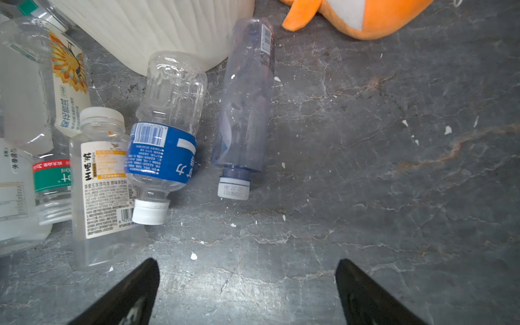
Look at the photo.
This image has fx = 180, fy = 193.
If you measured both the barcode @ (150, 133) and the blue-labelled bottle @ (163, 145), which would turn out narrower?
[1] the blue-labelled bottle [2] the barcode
[2]

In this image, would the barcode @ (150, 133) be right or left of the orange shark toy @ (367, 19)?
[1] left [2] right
[1]

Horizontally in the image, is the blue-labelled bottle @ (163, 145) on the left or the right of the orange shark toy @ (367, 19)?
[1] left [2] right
[1]

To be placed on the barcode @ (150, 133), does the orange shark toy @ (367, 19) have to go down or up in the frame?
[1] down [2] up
[1]

